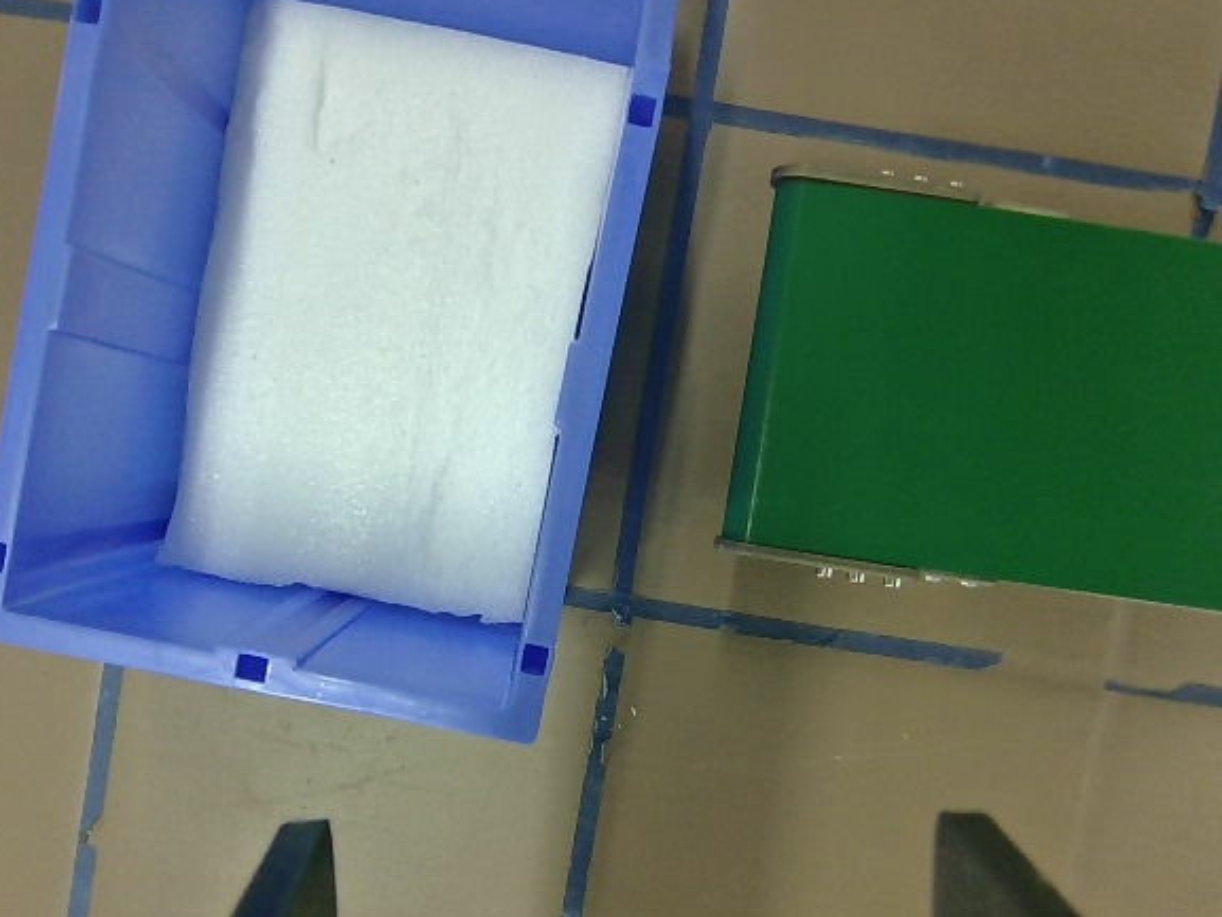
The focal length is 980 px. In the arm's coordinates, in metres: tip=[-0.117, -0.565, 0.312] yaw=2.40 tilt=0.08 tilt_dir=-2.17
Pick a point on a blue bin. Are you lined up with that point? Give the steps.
Blue bin: at (70, 581)
Spot straight below the gripper: (584, 588)
Gap right in the picture ≈ -0.197 m
Gap up in the picture ≈ 0.019 m
Picture right, in the arm's axes = (cos(yaw), sin(yaw)) = (cos(2.40), sin(2.40)) = (-0.737, 0.675)
Picture up, in the arm's axes = (-sin(yaw), cos(yaw)) = (-0.675, -0.737)
Move = gap right × picture right + gap up × picture up = -0.197 × (-0.737, 0.675) + 0.019 × (-0.675, -0.737) = (0.132, -0.147) m
Target = tip + move = (-0.117, -0.565) + (0.132, -0.147) = (0.015, -0.712) m
Distance to move = √(0.132² + (-0.147)²) = 0.198 m
Lined up (within 0.02 m)? 0.198 ≥ 0.02, so no
